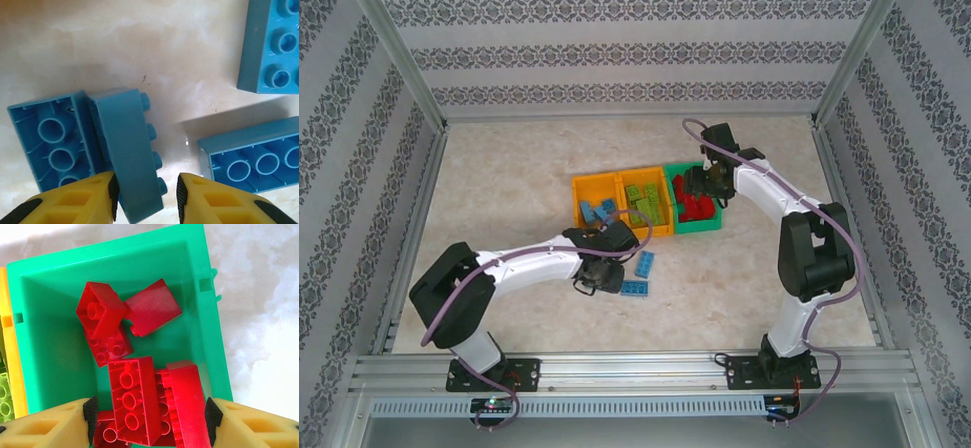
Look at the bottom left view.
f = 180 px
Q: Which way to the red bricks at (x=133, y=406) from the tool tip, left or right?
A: Left
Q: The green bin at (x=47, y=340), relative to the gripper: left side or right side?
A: Left
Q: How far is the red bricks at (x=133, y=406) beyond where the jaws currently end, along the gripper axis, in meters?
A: Around 0.034 m
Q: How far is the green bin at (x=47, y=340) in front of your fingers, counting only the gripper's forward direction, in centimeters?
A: Around 4.2 cm
